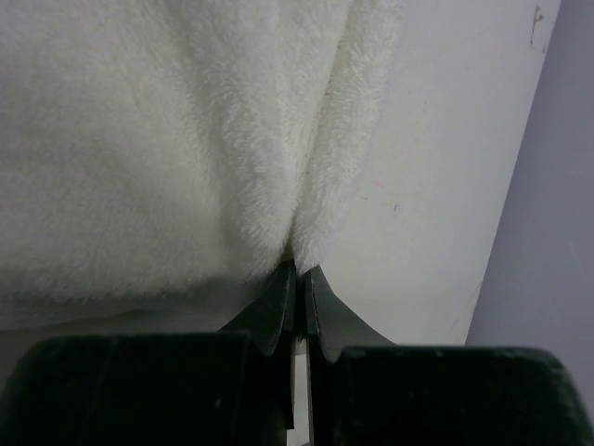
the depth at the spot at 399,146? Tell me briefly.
I'd estimate 24.5 cm.
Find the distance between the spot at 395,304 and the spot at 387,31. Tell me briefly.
Around 20.0 cm.
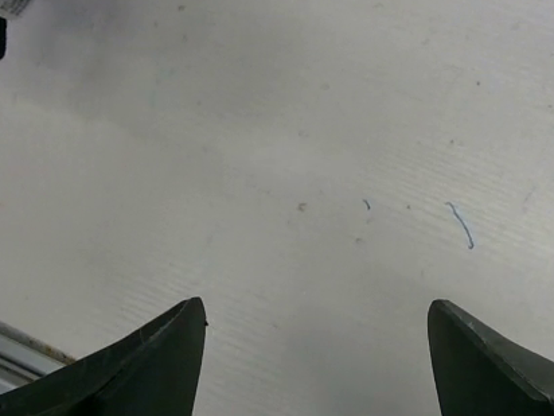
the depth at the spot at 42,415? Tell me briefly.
I'd estimate 7.1 cm.
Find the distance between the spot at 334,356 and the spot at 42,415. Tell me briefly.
Around 18.6 cm.
